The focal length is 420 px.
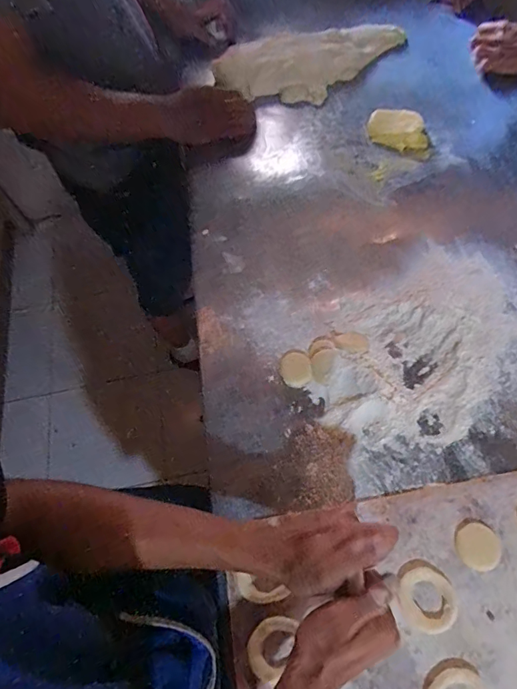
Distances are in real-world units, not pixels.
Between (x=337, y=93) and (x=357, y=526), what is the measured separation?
77.3 centimetres

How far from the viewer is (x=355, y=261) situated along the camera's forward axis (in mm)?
638

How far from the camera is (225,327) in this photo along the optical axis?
23.92 inches

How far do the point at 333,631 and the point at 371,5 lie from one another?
1.412 metres

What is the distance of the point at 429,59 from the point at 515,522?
85.9cm

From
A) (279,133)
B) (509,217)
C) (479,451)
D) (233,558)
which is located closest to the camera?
(233,558)

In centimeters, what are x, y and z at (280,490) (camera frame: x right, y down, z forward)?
(2.8, 17.8, 50.1)

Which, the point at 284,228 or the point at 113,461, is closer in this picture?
the point at 113,461

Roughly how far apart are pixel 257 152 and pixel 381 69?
308mm

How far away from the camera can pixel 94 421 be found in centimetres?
51.5

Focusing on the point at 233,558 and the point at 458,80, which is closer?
the point at 233,558

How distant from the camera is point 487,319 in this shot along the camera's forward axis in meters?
0.569

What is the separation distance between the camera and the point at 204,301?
0.636 m

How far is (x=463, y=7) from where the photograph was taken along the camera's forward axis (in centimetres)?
92.2

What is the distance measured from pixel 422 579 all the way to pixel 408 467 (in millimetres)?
124

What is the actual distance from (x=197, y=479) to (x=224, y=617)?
150mm

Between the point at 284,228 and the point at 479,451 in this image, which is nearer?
the point at 479,451

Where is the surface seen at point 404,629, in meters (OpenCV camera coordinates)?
(0.152, 0.298, 0.411)

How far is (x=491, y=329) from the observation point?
1.853ft

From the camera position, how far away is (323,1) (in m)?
1.119

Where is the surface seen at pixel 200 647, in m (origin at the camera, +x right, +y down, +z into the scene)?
(-0.051, 0.272, 0.369)

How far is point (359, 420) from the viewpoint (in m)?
0.527

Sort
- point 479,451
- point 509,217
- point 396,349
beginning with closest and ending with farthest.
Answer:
point 479,451, point 396,349, point 509,217
